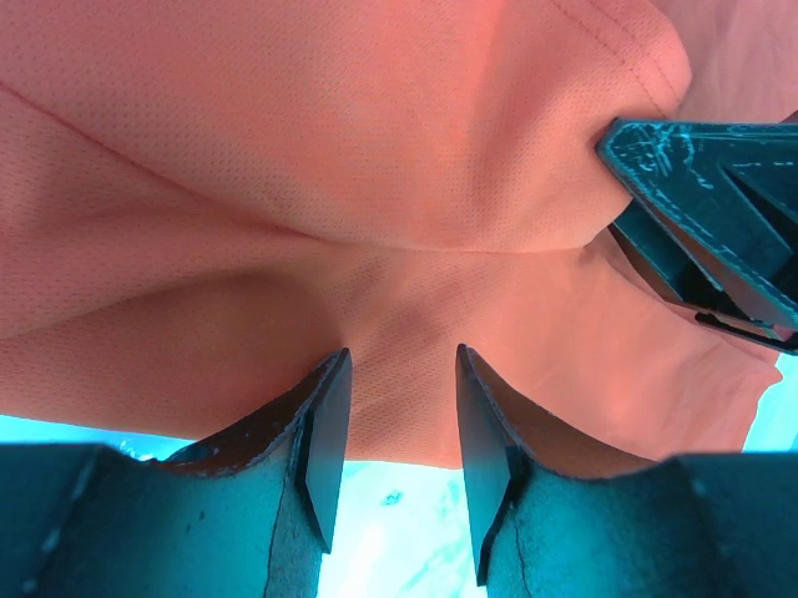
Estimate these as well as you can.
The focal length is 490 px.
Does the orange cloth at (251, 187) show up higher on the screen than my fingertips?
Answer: Yes.
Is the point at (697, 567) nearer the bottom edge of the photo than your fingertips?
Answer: Yes.
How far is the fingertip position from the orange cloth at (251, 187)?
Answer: Approx. 6.8 cm.
